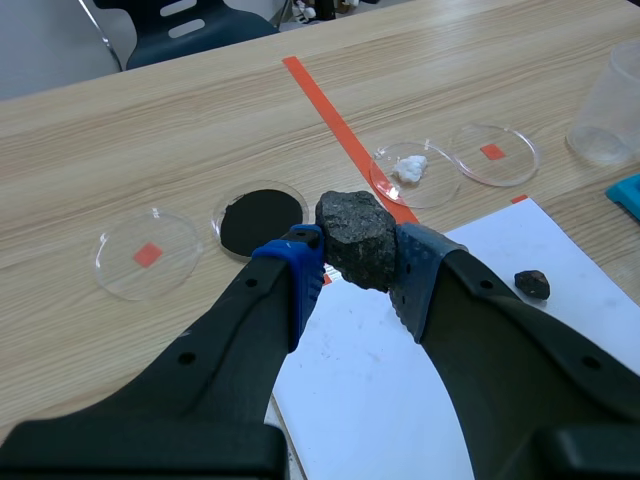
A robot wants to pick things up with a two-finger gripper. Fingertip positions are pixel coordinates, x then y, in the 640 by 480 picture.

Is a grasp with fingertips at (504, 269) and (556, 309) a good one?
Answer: Yes

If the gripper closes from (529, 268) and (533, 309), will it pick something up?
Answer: Yes

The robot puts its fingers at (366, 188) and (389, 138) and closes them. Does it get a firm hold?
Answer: No

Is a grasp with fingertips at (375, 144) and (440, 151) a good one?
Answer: No

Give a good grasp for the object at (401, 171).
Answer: [[376, 162], [440, 184]]

